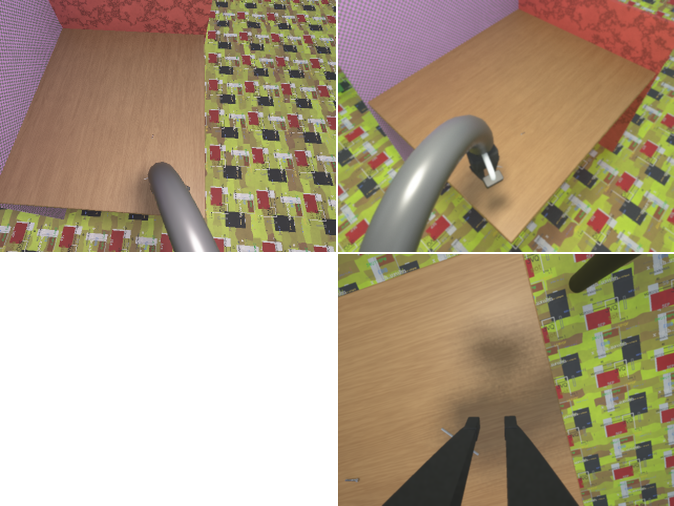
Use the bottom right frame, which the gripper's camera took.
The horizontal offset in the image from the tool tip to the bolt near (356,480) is 21.4 centimetres left.
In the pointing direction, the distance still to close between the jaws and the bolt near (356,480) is 9.3 centimetres.
